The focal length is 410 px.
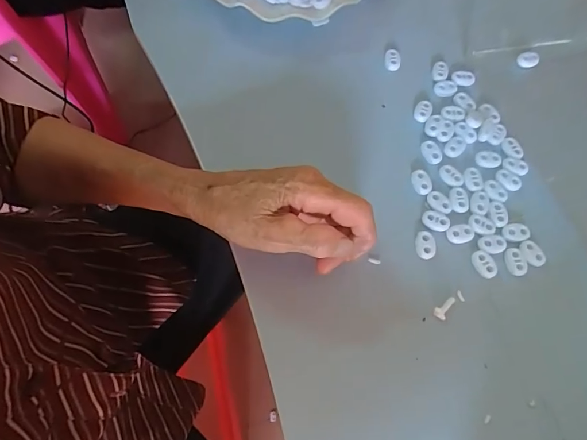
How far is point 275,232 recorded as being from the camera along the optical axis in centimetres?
25.5

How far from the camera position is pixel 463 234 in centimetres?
32.7

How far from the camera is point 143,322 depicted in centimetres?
43.8

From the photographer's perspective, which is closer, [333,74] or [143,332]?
[333,74]

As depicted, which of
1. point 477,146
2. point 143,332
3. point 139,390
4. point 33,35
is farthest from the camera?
point 33,35

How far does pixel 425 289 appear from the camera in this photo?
309mm

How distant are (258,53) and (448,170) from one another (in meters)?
0.207

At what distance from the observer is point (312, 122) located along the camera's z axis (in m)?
0.451

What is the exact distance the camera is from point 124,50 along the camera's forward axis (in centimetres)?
143.5

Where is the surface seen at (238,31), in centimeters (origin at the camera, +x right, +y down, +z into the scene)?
(-5.1, -17.6, 38.1)

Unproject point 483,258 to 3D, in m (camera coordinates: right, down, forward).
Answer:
(0.148, 0.030, 0.318)

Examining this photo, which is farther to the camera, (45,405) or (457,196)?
(457,196)

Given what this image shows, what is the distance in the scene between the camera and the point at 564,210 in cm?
34.1

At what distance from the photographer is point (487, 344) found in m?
0.296

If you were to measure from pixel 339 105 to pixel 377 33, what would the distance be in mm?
75

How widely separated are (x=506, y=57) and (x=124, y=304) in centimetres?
45.6

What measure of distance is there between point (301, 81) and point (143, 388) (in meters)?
0.343

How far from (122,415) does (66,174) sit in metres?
0.222

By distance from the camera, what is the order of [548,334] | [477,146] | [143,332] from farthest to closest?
[143,332] → [477,146] → [548,334]

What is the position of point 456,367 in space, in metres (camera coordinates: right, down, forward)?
(0.115, 0.104, 0.288)

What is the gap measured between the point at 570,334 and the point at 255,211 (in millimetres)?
249

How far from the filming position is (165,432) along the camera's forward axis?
0.406 meters
